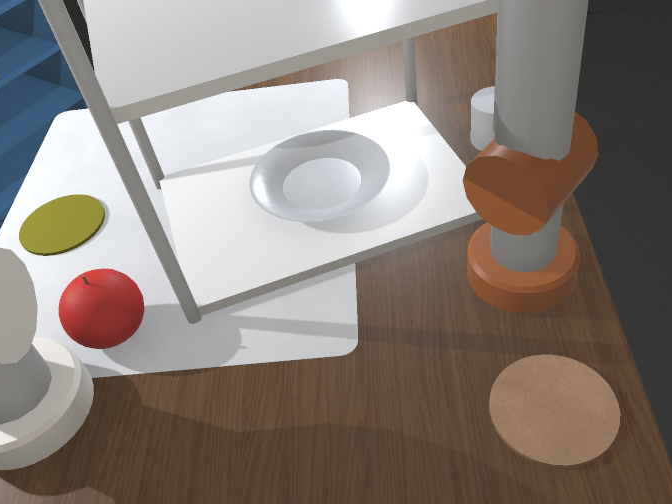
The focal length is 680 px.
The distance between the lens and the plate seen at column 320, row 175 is 73 cm.
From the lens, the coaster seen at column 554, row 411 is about 51 cm away.
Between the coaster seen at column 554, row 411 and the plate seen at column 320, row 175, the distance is 35 cm.
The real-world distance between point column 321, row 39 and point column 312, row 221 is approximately 20 cm.
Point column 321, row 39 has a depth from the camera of 50 cm.
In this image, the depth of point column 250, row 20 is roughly 54 cm.
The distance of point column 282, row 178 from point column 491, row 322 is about 28 cm.
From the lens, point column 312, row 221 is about 66 cm away.
